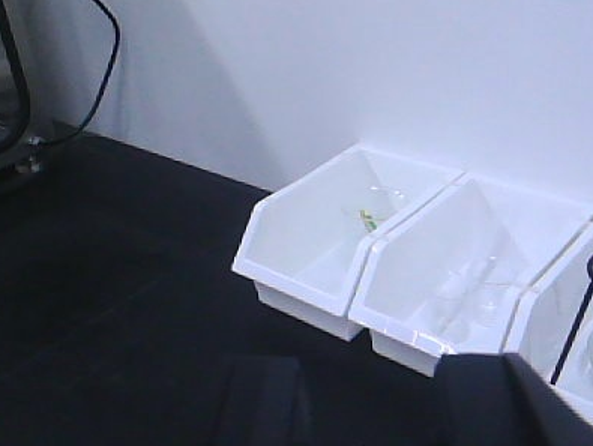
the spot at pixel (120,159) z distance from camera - 1.225 m
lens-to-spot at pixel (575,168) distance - 0.743 m
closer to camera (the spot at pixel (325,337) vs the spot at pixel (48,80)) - The spot at pixel (325,337)
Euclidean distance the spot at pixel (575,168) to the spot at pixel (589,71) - 0.105 m
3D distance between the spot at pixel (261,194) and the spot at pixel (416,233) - 0.372 m
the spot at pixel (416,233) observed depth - 0.753 m
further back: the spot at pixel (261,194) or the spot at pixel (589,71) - The spot at pixel (261,194)
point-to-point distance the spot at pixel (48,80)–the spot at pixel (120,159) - 0.240 m
